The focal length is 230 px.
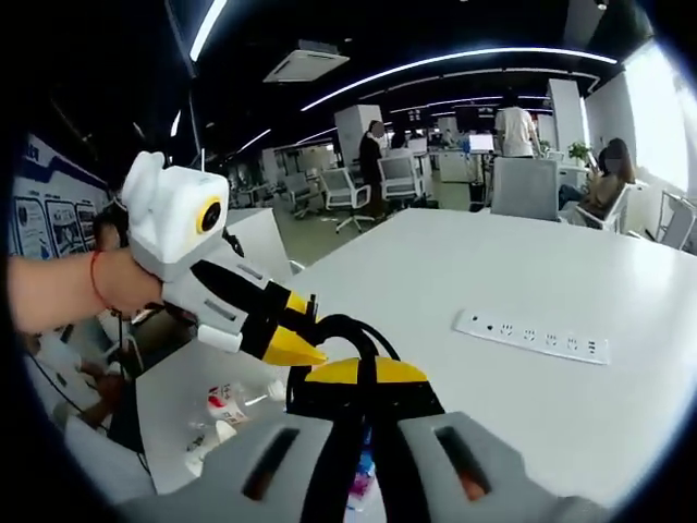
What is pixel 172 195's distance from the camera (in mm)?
97

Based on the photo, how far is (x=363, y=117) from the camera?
517.8cm

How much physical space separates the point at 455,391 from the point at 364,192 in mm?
2979

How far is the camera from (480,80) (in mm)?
3654

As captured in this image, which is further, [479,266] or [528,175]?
[528,175]

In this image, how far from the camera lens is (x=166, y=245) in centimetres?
9.7

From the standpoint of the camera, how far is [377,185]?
9.768 ft

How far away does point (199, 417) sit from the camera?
22.8 cm

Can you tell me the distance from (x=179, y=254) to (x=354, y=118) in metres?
6.241

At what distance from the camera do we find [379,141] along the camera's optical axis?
2.911 m

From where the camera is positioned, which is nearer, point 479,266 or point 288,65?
point 479,266

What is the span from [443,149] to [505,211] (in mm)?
4170

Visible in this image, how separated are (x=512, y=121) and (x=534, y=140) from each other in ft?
0.994

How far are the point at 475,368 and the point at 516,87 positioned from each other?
20.308 ft

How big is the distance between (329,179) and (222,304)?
10.033 feet

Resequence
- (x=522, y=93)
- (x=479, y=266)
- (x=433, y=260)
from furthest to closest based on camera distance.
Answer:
(x=522, y=93) > (x=433, y=260) > (x=479, y=266)

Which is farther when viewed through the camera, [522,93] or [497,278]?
[522,93]

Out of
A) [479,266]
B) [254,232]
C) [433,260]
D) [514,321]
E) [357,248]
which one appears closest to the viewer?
[514,321]

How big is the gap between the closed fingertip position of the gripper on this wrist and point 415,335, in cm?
24.9

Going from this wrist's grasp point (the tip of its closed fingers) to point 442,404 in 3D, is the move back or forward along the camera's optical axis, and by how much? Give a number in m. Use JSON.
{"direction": "forward", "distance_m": 0.100}

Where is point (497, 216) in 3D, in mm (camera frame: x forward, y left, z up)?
(739, -510, 141)

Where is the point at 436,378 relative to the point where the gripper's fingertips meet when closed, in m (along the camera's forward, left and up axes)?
(0.138, -0.092, -0.113)

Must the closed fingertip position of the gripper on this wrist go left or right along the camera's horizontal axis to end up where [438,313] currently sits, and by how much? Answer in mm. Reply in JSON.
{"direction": "right", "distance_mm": 128}

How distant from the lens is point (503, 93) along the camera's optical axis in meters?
3.592

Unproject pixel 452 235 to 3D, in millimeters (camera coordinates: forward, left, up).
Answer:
(661, -282, 56)

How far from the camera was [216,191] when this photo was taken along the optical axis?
124 millimetres

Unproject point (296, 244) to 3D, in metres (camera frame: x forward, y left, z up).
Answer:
(3.206, 0.909, 0.137)
